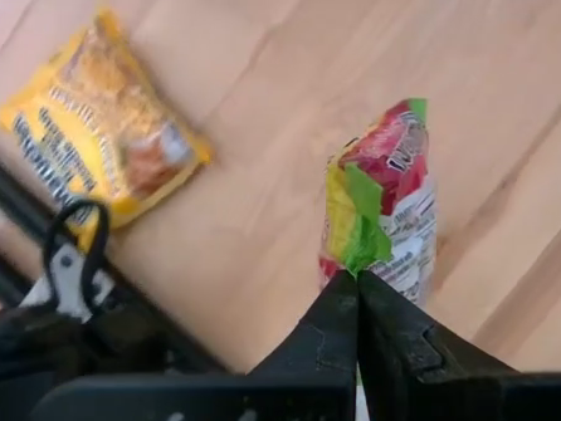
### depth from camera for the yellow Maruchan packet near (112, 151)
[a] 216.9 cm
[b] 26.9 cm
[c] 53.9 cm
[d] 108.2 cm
b

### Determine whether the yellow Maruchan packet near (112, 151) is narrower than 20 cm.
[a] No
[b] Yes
b

